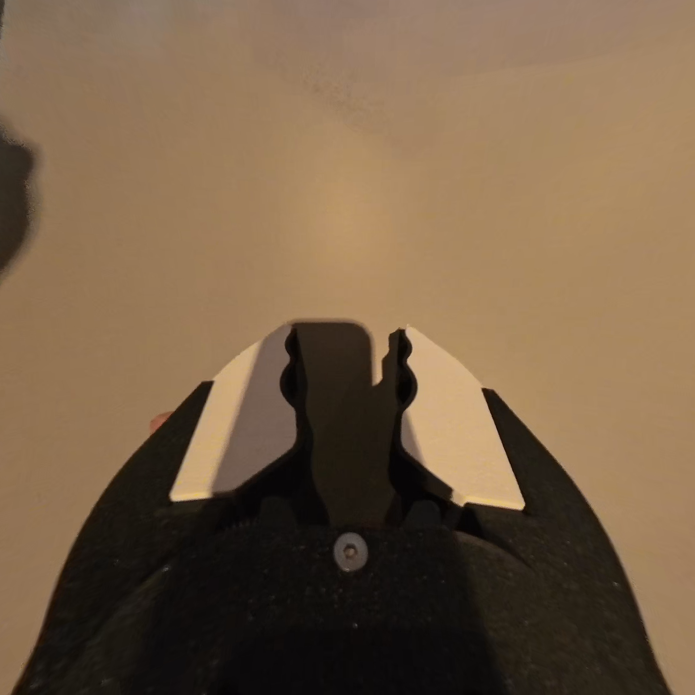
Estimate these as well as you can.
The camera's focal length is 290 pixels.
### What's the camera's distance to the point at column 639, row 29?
18.0 centimetres

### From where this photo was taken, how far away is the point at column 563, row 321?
14.6 centimetres

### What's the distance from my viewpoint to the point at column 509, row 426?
8.0 centimetres

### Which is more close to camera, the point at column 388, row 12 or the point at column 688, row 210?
the point at column 688, row 210

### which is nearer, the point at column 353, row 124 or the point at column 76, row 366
the point at column 76, row 366

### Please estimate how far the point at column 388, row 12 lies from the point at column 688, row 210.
21.7 centimetres

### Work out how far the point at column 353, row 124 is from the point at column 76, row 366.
20.6 centimetres

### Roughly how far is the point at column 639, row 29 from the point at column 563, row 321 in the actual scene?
19.9 centimetres

